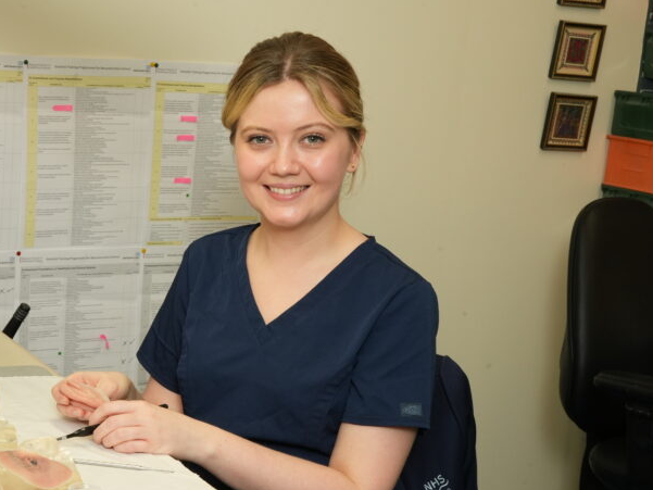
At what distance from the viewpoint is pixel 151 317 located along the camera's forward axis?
2.69m

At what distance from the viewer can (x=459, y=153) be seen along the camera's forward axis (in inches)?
121

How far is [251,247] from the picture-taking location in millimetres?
1767

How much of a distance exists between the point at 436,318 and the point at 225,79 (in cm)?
125

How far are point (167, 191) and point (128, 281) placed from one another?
25 cm

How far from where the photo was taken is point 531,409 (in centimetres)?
334

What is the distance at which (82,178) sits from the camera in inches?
99.0

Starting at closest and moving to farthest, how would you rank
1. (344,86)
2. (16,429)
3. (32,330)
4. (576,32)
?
(16,429) < (344,86) < (32,330) < (576,32)

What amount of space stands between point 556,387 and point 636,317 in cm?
78

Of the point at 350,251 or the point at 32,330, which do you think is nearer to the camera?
the point at 350,251

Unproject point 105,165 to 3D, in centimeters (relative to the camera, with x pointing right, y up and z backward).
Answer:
(-53, 19, -254)

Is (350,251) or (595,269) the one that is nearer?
(350,251)

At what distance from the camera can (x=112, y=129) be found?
8.29 feet

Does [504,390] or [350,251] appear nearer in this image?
[350,251]

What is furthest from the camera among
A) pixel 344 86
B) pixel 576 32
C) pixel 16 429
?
pixel 576 32

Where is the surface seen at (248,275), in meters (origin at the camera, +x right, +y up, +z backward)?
(-0.13, -0.05, -1.71)

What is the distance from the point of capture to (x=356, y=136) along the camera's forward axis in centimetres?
171

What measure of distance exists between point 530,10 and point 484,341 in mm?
981

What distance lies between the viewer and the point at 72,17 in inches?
95.8

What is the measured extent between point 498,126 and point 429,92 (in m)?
0.26

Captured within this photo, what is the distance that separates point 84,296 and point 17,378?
3.21 ft

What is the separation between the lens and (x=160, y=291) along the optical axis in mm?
2685

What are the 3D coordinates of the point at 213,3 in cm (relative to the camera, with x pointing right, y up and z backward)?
(-28, 60, -261)
